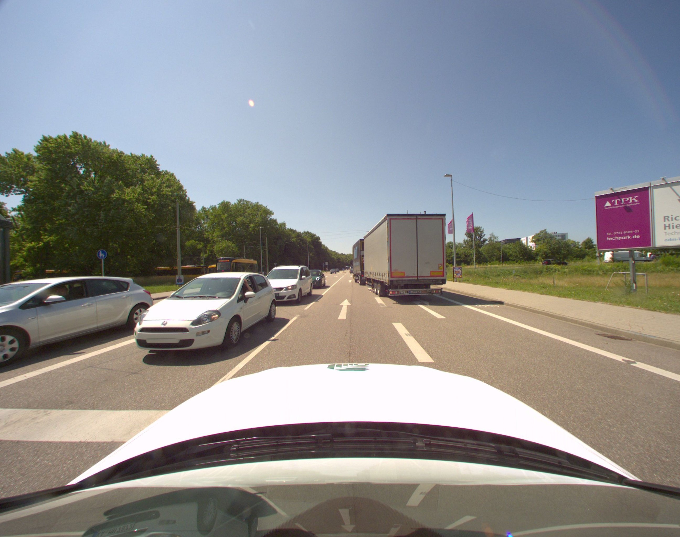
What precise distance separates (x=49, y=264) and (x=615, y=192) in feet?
201

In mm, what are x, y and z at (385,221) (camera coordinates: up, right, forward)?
(1941, 1752, 10913)

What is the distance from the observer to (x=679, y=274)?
38735 millimetres

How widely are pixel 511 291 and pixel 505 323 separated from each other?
720cm

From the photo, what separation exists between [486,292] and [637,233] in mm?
11948

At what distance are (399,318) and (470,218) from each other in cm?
5299

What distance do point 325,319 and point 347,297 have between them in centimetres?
551

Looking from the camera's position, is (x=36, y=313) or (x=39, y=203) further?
(x=39, y=203)

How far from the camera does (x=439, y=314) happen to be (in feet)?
26.7

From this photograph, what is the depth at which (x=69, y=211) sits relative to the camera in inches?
1064

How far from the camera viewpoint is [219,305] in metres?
4.86

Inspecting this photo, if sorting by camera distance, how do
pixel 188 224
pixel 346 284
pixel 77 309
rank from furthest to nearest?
pixel 188 224 → pixel 346 284 → pixel 77 309

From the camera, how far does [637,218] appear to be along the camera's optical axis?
16.0m

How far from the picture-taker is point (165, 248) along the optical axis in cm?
3706

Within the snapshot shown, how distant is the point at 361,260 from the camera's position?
19648 mm

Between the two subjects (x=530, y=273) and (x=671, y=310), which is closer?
(x=671, y=310)

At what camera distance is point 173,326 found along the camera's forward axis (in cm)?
427

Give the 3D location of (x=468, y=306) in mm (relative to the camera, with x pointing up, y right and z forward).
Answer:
(-1487, 4747, 9730)

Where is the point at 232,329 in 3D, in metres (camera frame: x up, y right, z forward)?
(-1.22, -2.22, 5.04)

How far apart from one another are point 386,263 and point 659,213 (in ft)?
59.1

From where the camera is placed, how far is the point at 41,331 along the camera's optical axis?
4764mm

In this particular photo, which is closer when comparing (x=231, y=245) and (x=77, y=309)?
(x=77, y=309)

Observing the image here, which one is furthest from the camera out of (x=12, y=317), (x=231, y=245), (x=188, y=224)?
(x=231, y=245)
